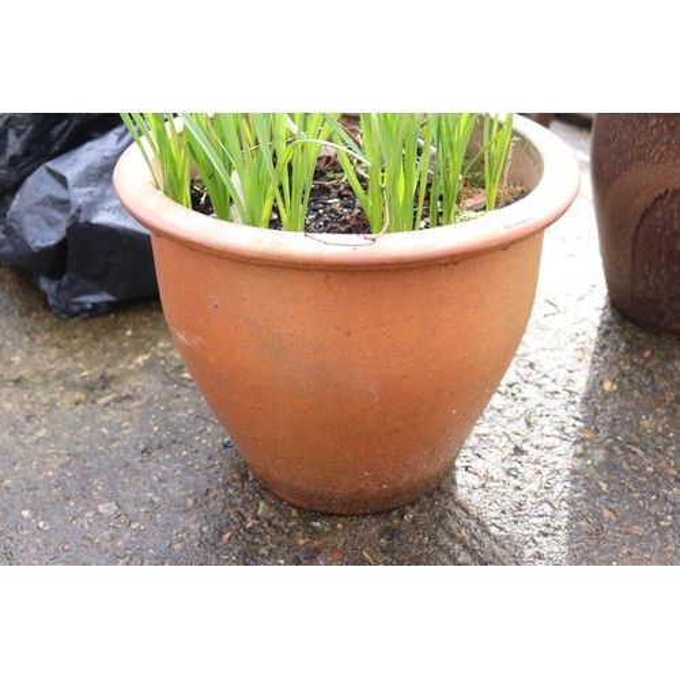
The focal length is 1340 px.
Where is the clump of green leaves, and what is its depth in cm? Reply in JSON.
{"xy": [295, 146], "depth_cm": 112.2}
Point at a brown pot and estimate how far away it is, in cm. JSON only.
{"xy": [351, 331], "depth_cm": 113.4}
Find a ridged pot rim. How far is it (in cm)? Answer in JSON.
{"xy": [358, 246], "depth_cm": 108.4}
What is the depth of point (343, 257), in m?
1.08
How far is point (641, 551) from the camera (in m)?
1.30
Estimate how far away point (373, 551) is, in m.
1.30
